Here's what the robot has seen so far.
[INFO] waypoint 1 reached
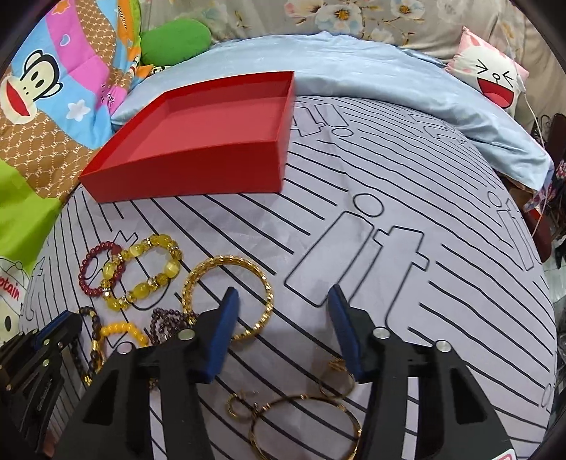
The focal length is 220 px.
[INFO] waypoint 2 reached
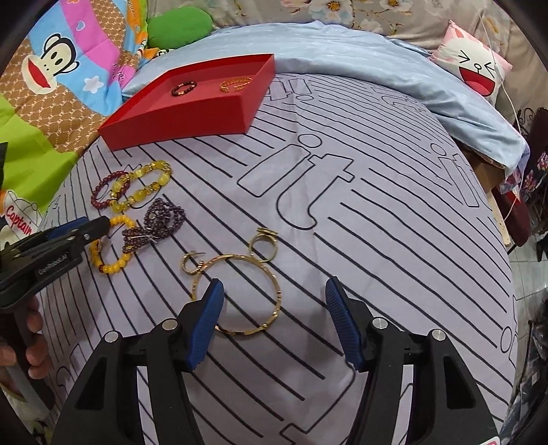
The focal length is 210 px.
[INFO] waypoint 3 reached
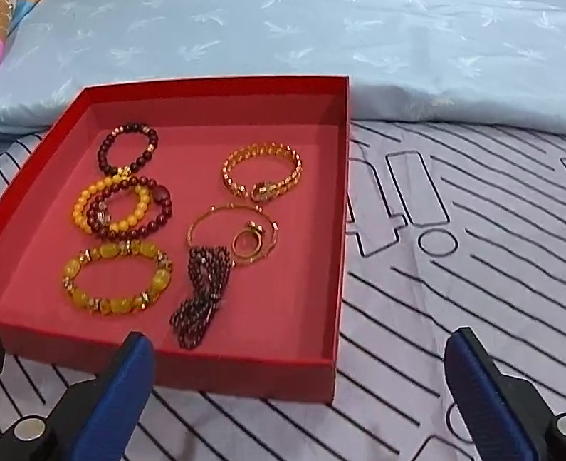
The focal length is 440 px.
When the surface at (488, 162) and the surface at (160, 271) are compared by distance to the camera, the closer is the surface at (160, 271).
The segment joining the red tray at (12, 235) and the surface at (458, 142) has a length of 35.2 centimeters.
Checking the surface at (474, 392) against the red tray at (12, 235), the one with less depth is the surface at (474, 392).
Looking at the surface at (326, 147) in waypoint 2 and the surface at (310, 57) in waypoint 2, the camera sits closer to the surface at (326, 147) in waypoint 2.
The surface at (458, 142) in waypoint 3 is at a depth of 33.3 centimeters.
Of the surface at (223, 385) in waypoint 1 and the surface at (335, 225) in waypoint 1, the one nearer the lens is the surface at (223, 385) in waypoint 1.
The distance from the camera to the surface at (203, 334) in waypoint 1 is 7.7 centimeters.
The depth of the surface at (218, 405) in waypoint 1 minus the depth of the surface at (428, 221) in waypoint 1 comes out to -5.8 centimeters.
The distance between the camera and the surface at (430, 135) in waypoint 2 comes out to 21.8 centimeters.
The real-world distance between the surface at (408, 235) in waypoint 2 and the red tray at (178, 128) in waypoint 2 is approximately 26.5 centimeters.
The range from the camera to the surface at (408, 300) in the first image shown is 12.0 centimeters.
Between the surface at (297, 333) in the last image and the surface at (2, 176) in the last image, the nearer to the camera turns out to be the surface at (297, 333) in the last image.
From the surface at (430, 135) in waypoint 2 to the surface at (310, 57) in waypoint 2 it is 27.2 centimeters.
